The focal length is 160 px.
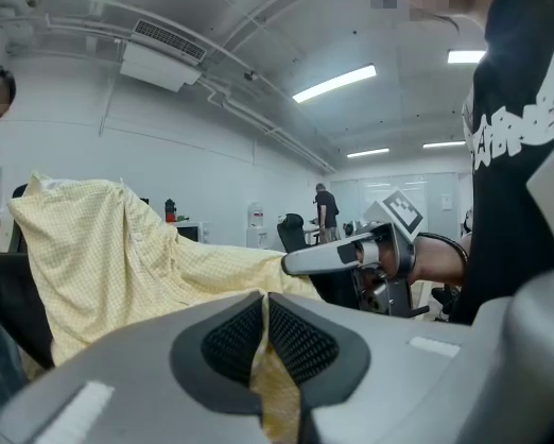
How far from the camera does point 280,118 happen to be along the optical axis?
3387mm

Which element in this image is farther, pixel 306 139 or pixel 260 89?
pixel 306 139

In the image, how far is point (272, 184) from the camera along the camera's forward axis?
3.685m

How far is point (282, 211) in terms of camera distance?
159.75 inches

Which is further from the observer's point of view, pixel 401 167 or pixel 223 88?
pixel 401 167

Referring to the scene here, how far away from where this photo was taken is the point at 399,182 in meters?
4.514

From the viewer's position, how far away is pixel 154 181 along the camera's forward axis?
1.763 meters

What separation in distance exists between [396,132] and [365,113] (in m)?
1.416

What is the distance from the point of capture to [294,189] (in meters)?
4.486

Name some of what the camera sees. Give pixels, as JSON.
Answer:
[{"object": "shirt", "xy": [103, 252]}]

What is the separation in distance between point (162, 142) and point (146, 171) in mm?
485

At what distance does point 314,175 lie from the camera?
18.294 ft

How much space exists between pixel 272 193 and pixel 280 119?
1.815 metres

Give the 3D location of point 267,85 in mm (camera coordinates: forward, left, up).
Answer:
(2412, 123, 2552)

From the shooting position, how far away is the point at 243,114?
91.90 inches

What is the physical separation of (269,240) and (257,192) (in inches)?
44.09

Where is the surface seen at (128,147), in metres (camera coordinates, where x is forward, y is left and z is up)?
(1.430, 1.884, 0.948)

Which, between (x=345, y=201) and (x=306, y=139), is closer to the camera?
(x=306, y=139)
